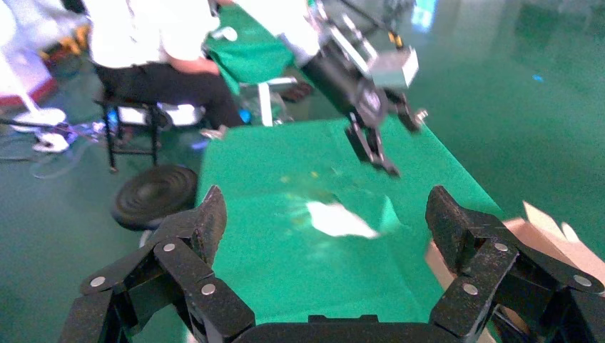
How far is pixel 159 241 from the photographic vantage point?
0.330 ft

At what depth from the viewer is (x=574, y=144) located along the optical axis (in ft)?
6.187

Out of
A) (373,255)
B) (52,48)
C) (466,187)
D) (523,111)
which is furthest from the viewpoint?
(52,48)

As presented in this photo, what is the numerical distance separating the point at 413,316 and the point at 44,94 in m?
3.158

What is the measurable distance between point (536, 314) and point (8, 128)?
9.951ft

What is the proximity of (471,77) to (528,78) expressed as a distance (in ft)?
1.513

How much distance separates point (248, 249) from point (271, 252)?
4.2cm

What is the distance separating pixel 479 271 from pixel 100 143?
94.58 inches

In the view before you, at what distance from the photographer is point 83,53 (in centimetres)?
323.7

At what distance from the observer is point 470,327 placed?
68 millimetres

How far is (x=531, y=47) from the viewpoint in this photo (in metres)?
3.091

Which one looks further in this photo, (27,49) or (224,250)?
(27,49)

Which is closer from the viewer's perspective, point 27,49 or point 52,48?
point 27,49

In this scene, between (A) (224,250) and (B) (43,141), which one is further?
(B) (43,141)

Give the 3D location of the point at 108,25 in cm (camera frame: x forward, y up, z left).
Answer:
(103.9, 50.4, 66.3)

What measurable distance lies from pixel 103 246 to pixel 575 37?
4.527m

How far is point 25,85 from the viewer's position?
7.612ft

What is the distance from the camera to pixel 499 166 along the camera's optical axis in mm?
1755

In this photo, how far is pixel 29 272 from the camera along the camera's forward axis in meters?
1.322

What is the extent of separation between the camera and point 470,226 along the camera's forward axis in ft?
0.365

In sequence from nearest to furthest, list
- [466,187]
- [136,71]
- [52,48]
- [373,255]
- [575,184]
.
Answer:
[373,255], [466,187], [136,71], [575,184], [52,48]

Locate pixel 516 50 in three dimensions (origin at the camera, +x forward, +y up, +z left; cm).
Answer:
(304.0, 122.9, -209.5)

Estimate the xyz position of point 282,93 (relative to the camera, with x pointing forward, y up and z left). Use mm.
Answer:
(2484, 646, 173)
